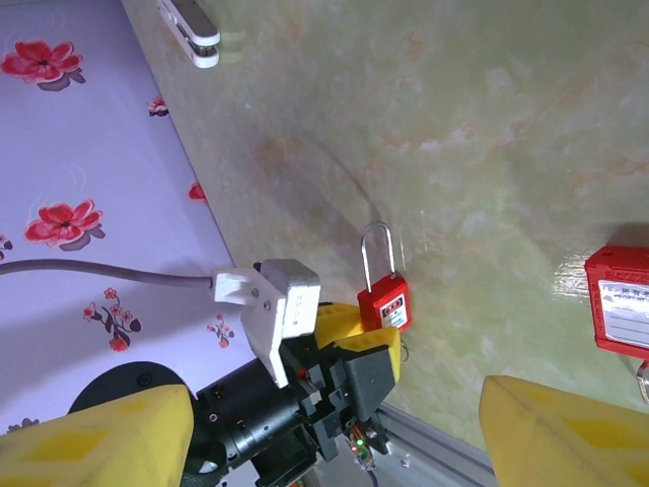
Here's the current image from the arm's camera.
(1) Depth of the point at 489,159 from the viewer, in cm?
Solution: 21.5 cm
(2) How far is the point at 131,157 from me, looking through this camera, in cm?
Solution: 73.4 cm
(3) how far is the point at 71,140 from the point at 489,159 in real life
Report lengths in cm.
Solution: 72.9 cm
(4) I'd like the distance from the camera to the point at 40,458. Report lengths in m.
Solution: 0.065 m
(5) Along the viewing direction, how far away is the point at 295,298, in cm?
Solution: 23.1 cm
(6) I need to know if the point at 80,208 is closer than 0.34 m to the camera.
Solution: no
